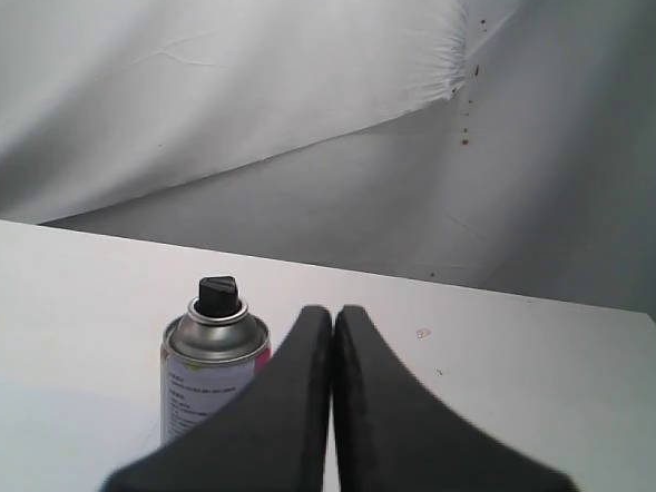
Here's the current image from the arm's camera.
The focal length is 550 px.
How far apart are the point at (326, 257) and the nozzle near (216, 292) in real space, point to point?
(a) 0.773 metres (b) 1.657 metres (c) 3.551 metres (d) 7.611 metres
a
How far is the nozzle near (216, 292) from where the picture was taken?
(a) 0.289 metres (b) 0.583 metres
a
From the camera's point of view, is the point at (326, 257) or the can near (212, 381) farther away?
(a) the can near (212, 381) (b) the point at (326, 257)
b
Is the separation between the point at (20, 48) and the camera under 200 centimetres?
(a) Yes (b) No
a
